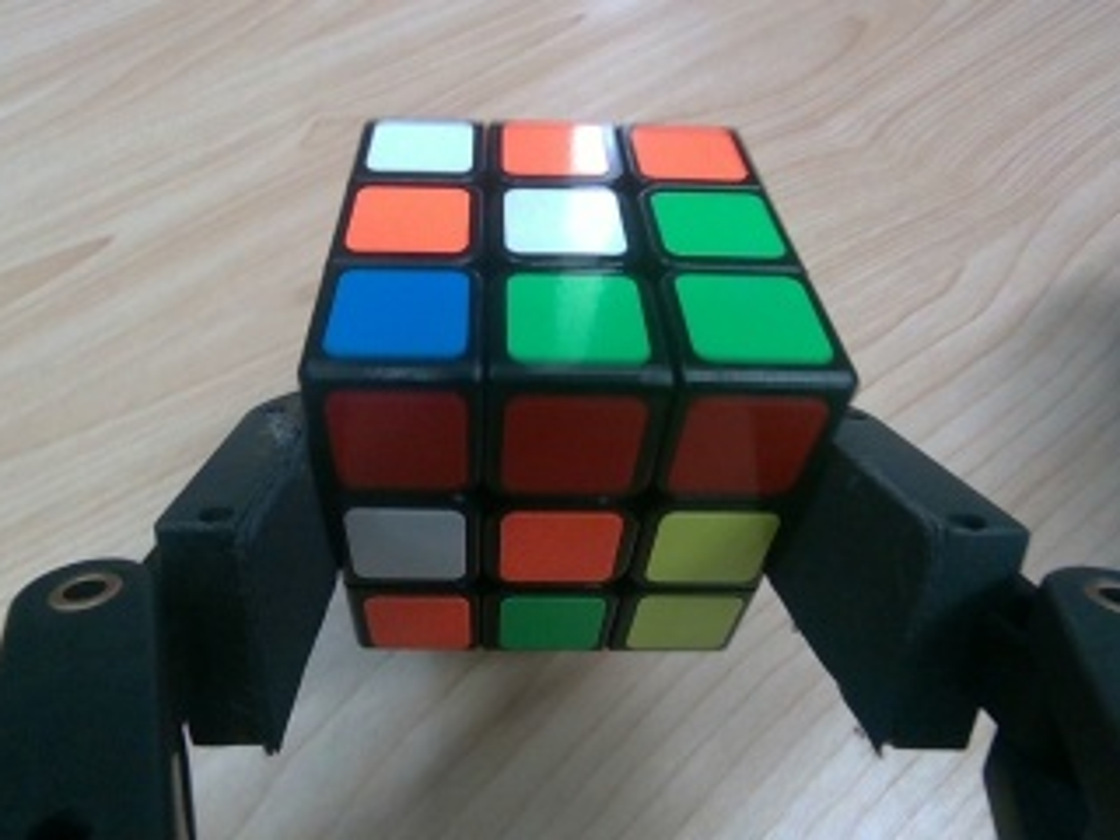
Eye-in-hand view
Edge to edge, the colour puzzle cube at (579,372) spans 54 mm.
